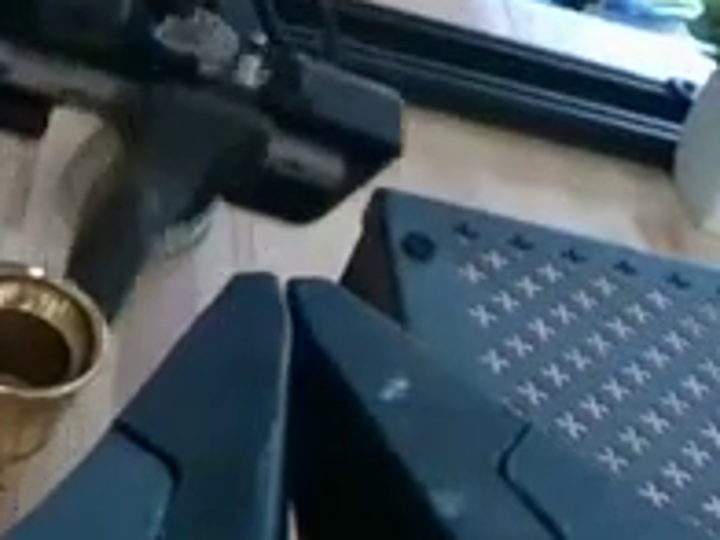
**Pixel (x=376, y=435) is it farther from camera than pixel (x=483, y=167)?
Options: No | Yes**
No

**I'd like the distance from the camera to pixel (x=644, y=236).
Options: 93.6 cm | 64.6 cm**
64.6 cm

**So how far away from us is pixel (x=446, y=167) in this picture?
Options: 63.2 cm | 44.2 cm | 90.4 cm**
63.2 cm

